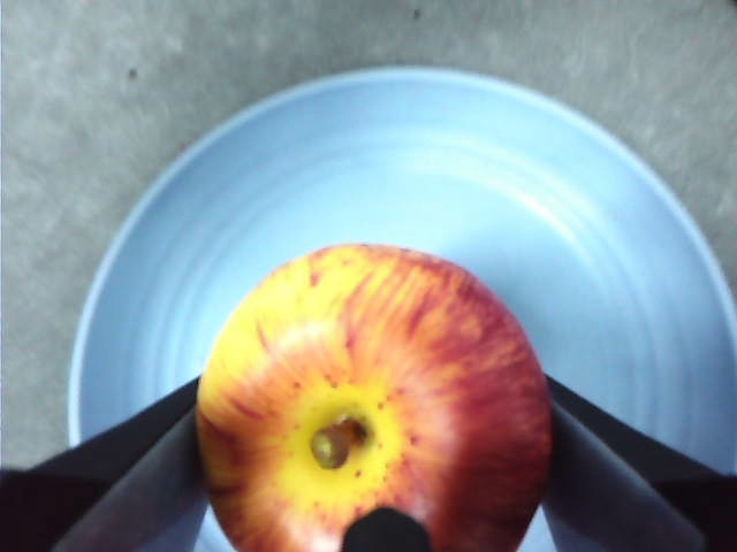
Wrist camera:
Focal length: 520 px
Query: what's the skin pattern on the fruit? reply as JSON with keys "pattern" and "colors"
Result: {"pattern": "streaks and blotches", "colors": ["red", "yellow"]}
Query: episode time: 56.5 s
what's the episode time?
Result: 56.5 s
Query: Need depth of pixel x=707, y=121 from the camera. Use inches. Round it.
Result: 8
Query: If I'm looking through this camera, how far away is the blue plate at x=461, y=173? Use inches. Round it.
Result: 8
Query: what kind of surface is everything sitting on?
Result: It's a plain grey surface with a few small dark specks.
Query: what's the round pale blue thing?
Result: a plate
